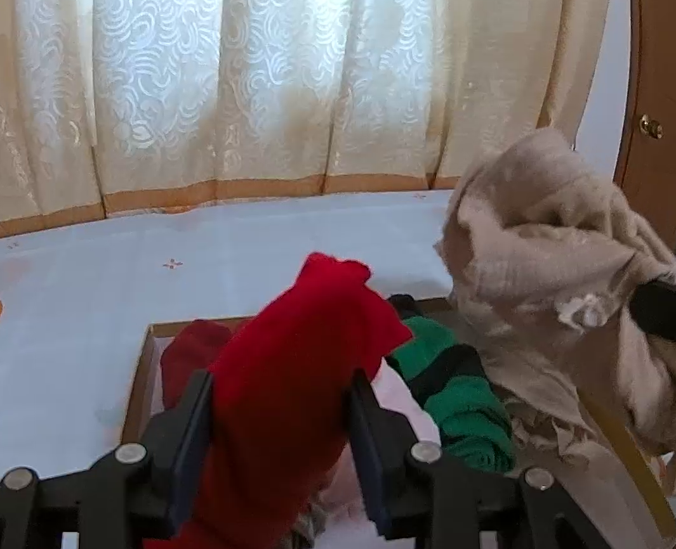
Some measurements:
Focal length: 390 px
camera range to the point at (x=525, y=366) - 0.225 m
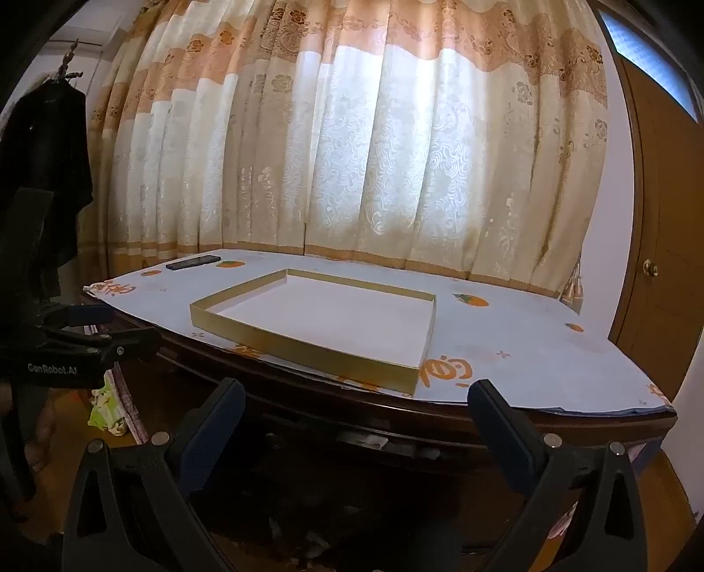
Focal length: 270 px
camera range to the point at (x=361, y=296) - 0.481 m
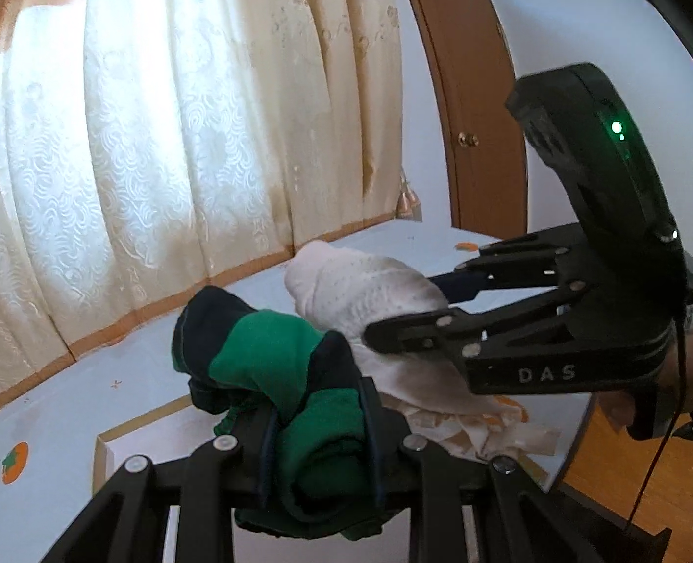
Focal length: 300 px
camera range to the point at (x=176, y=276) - 0.478 m
